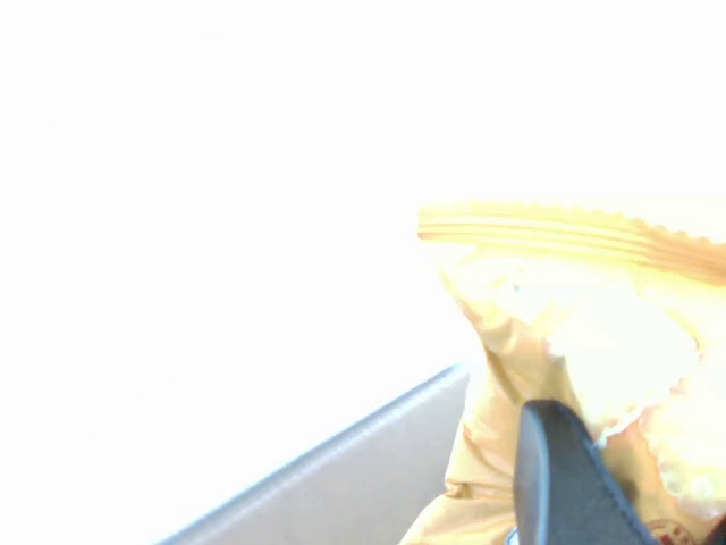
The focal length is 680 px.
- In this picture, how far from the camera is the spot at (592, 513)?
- 7.7cm
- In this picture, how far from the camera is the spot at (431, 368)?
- 41.2cm
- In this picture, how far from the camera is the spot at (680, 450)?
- 9.4cm
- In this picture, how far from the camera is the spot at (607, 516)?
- 7.7cm
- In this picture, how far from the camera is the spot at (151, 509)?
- 32.6cm
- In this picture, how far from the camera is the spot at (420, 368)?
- 41.1cm
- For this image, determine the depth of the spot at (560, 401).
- 10.9cm
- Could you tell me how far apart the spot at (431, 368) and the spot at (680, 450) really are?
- 32.0cm
